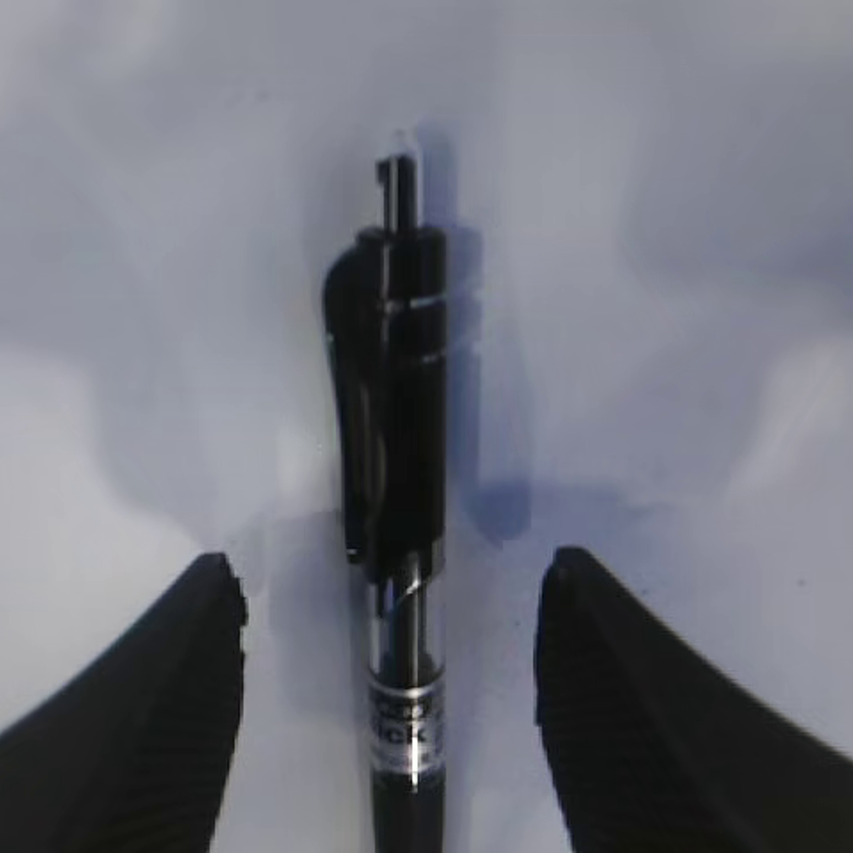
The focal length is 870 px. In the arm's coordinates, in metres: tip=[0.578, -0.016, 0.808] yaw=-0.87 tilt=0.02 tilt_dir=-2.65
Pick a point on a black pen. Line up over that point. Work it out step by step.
Black pen: pixel (398, 534)
Spot straight below the gripper: (384, 575)
Error right in the picture ≈ 0.002 m
Error up in the picture ≈ 0.006 m
Picture right, in the arm's axes = (cos(yaw), sin(yaw)) = (cos(-0.87), sin(-0.87)) = (0.645, -0.764)
Picture up, in the arm's axes = (-sin(yaw), cos(yaw)) = (0.764, 0.645)
Move = error right × picture right + error up × picture up = 0.002 × (0.645, -0.764) + 0.006 × (0.764, 0.645) = (0.006, 0.002) m
Target = tip + move = (0.578, -0.016) + (0.006, 0.002) = (0.584, -0.014) m
Length of the move = √(0.006² + 0.002²) = 0.006 m
Lined up to begin with (within 0.02 m)? 0.006 < 0.02, so yes
